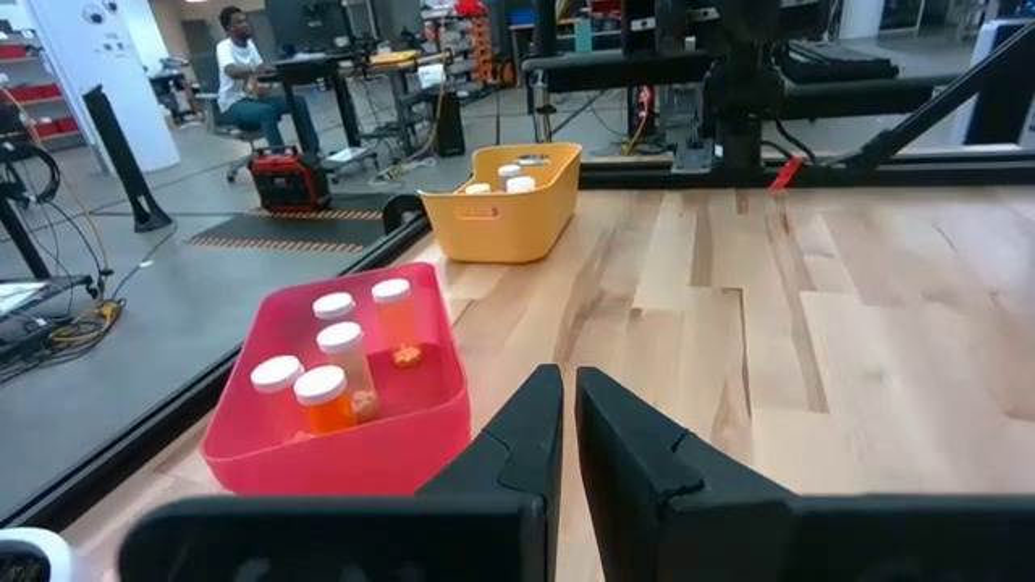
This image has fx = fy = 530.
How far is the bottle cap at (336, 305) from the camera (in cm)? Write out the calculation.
Real span ≈ 2.7 cm
Edges: (313, 311), (353, 301)
Apparent span = sqrt((353 - 313)^2 + (311 - 301)^2) = 41 px
Distance = focal length * real span / apparent span = 530 * 2.7 / 41 = 34.9 cm
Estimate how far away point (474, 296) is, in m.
0.511
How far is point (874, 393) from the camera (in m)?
0.336
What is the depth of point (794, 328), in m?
0.405
